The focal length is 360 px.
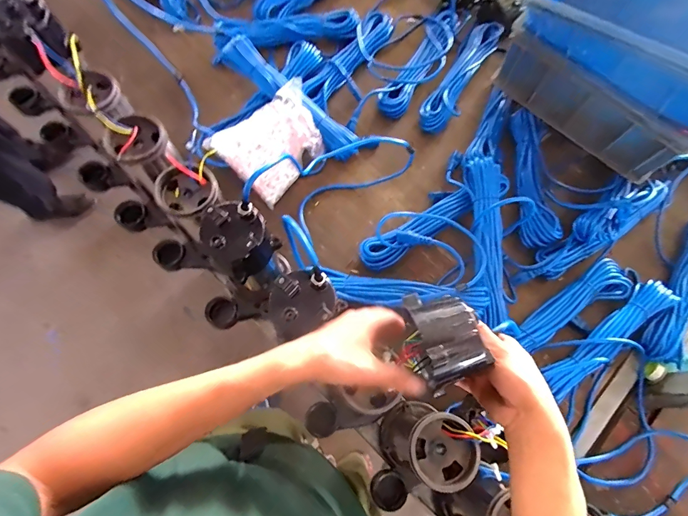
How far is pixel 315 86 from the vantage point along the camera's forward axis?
84.0 centimetres

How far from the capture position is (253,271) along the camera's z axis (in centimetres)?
52.3

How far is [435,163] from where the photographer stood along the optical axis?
82.0 centimetres

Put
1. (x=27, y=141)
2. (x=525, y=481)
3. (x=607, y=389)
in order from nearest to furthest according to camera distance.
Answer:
(x=525, y=481) < (x=607, y=389) < (x=27, y=141)

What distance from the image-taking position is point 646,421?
0.64 m

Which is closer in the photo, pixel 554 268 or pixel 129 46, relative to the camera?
pixel 554 268

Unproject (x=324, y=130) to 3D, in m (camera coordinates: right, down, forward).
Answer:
(-0.040, -0.267, 0.766)

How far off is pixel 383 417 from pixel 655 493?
521 mm

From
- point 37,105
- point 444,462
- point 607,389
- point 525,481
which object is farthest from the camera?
point 37,105

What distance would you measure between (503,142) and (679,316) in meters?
0.52

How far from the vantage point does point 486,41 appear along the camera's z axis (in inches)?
36.12

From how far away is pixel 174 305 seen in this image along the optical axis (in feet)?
4.87

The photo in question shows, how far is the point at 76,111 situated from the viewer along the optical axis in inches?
24.35

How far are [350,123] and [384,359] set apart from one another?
1.924 ft

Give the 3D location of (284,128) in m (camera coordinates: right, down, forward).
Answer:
(-0.122, -0.268, 0.758)

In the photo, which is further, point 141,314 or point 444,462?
point 141,314

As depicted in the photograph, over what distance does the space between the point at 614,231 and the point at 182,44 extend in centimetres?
108.7

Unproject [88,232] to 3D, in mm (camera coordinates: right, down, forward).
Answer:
(-1104, -109, 1587)

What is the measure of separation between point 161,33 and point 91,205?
100.0 centimetres

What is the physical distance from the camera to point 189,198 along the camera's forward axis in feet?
1.90

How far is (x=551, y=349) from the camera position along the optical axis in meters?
0.67

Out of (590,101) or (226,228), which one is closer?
(226,228)

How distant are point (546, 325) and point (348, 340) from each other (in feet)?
1.57
